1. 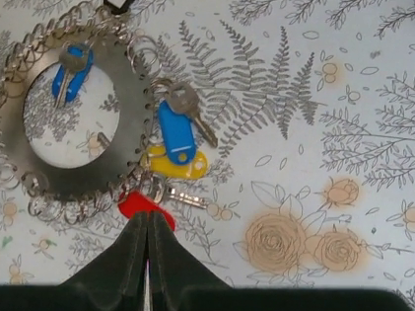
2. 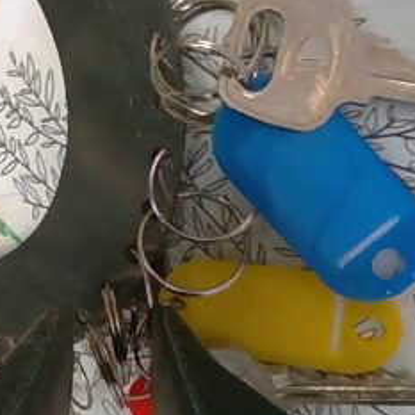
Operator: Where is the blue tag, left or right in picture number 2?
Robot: Right
